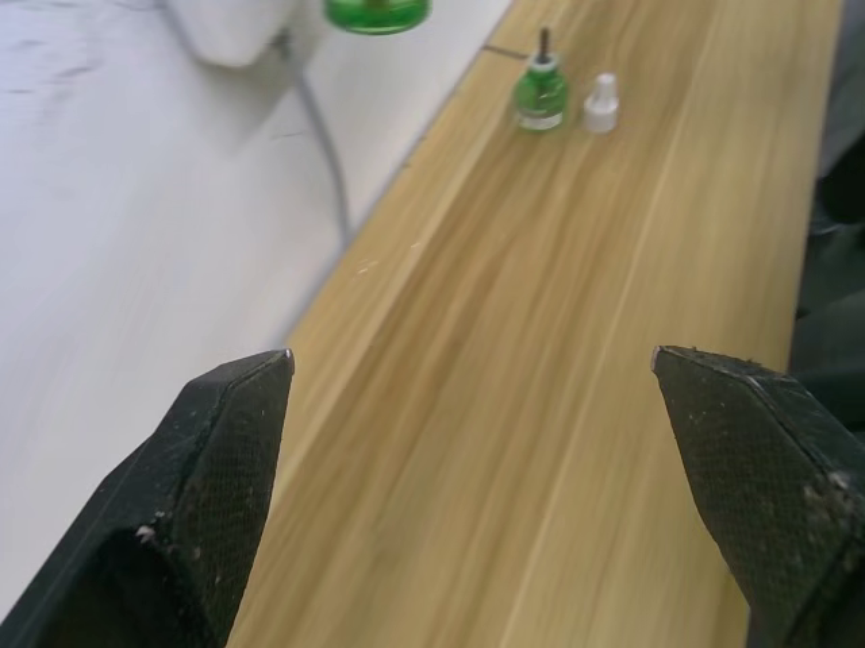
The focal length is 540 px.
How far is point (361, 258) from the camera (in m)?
0.415
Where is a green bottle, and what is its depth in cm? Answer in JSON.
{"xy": [542, 88], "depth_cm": 41.4}
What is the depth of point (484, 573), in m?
0.286
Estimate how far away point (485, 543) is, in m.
0.293
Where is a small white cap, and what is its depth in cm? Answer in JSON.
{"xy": [602, 104], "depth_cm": 41.1}
